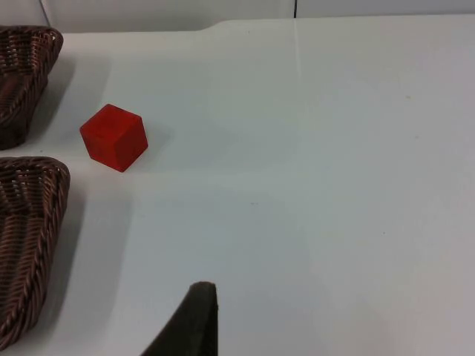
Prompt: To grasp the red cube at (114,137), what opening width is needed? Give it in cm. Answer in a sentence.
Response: The red cube at (114,137) has a width of 7.5 centimeters.

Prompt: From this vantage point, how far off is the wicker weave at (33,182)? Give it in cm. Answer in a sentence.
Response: The camera sees the wicker weave at (33,182) at a depth of 45.6 centimeters.

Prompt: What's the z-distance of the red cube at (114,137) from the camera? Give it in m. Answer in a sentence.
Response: From the viewpoint of this photo, the red cube at (114,137) is 0.495 meters away.

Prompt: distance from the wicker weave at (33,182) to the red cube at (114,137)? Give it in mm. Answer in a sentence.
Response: As the crow flies, the wicker weave at (33,182) to the red cube at (114,137) is 94 millimeters.

